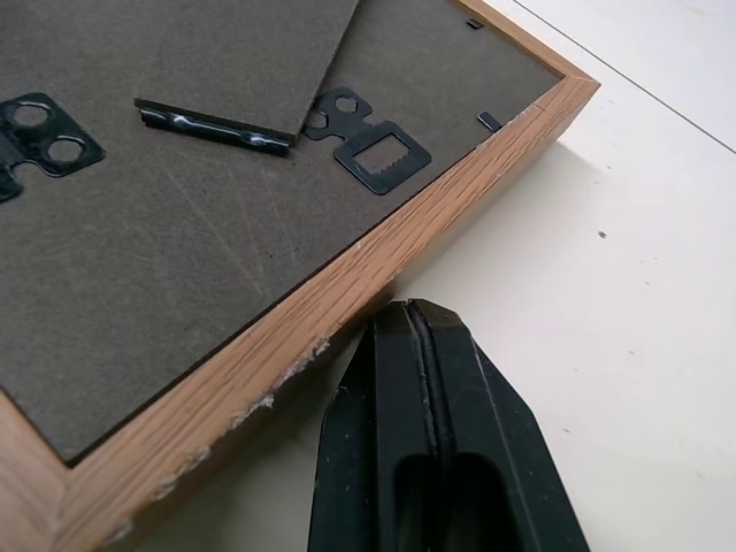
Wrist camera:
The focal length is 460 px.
the point at (70, 406) z distance from camera (cm) = 6.0
estimated depth of the point at (137, 83) (cm) = 9.6
more distant of the point at (659, 104) / the point at (337, 250) = point at (659, 104)
measured distance the point at (580, 184) to the point at (70, 406) (cm) = 15.2
the point at (41, 70) distance from lens (cm) = 9.3
foreground pick, the point at (580, 184) vs the point at (119, 232) = point at (119, 232)
